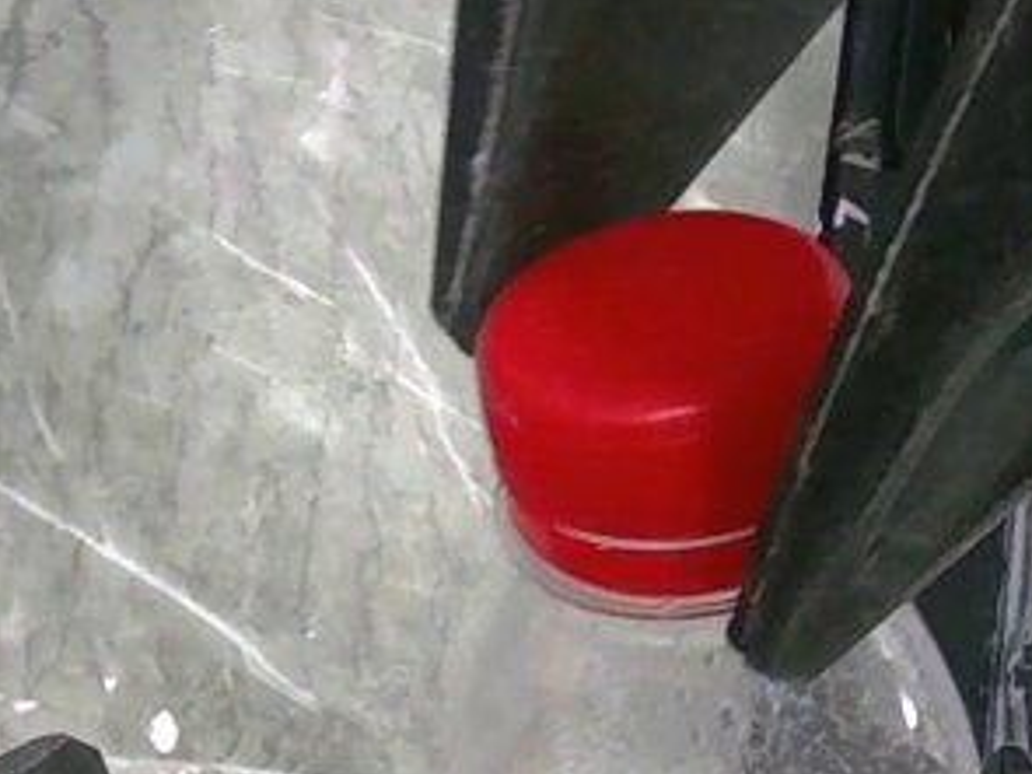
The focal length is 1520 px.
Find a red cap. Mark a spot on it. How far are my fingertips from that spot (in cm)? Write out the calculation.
Where the fingertips would meet: at (535, 772), depth: about 14.9 cm
Red cap: at (659, 330), depth: about 11.7 cm
Forward = object depth - fingertip depth = 11.7 - 14.9 = -3.2 cm
Right of the fingertips: about 1.1 cm
Down from the fingertips: about -3.8 cm
Total distance = sqrt(forward^2 + right^2 + down^2) = sqrt((-3.2)^2 + 1.1^2 + (-3.8)^2) = 5.1 cm
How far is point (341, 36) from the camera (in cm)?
36.8
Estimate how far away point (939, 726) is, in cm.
15.5
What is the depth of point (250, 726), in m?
0.329
